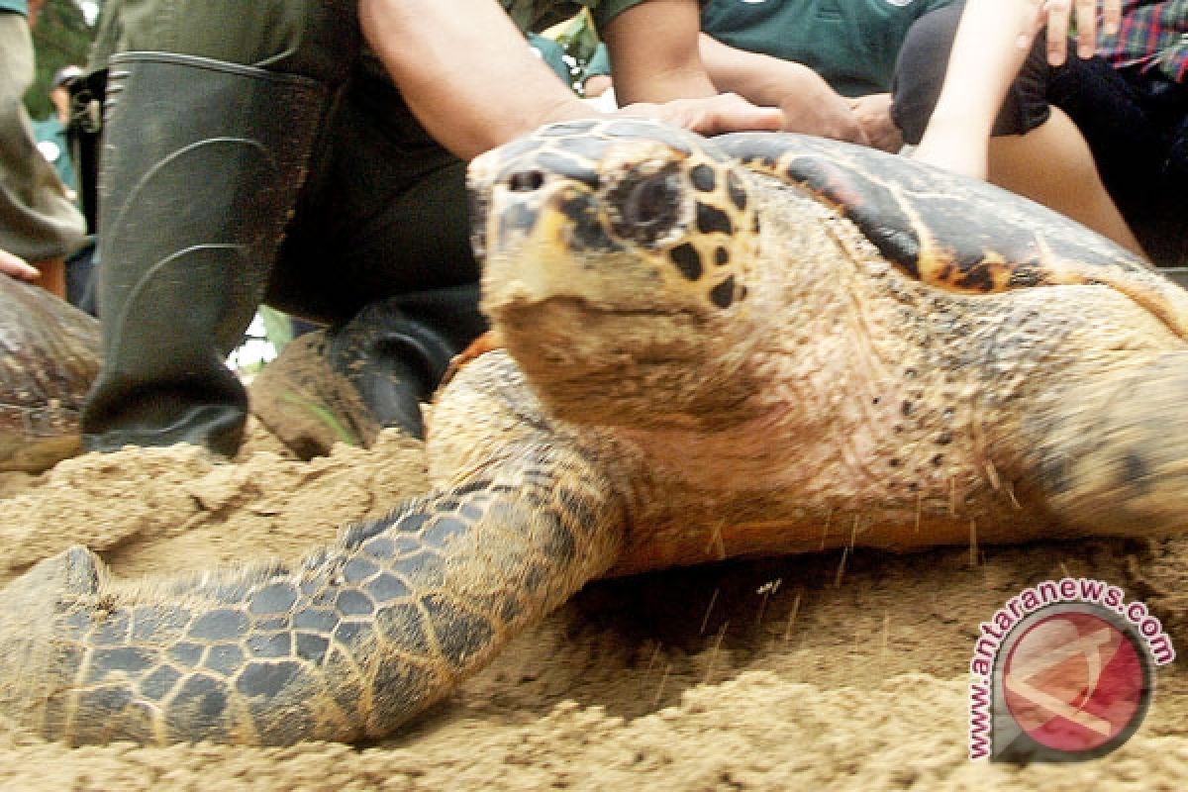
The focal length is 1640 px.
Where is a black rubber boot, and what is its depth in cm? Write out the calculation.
Pixel: (189, 238)
Edge pixels: (149, 445), (221, 63)
Size in the image = sqrt((221 - 149)^2 + (445 - 63)^2) = 389 px
Physical size: about 32.0 cm
Depth = focal length * physical size / size in the image = 1640 * 32.0 / 389 = 134.9 cm
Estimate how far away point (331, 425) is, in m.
1.686
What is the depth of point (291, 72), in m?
1.363
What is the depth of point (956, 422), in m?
1.082
